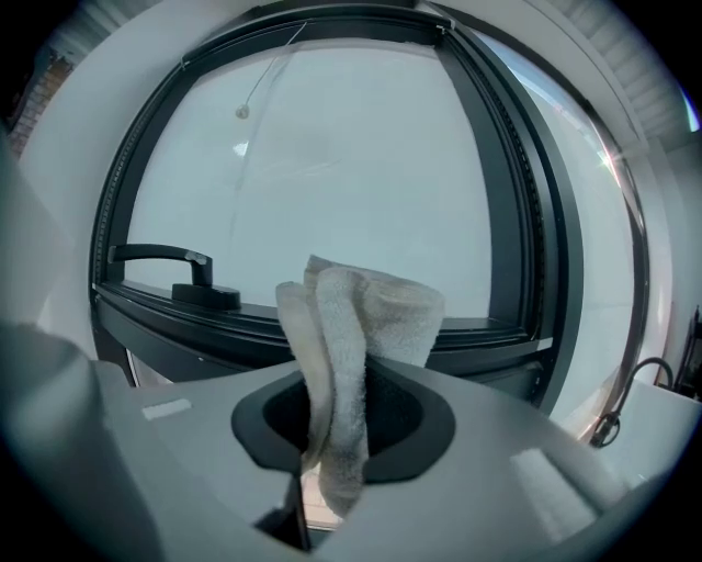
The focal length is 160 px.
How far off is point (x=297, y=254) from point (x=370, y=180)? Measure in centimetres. ~13.4 cm.
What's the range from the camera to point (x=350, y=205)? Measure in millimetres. ~198 mm.
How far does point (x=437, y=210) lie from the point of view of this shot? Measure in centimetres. ~19.9 cm.
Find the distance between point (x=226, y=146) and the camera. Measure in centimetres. ~19.4 cm.
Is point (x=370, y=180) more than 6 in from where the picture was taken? Yes.
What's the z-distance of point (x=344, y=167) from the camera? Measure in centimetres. ~19.9 cm.
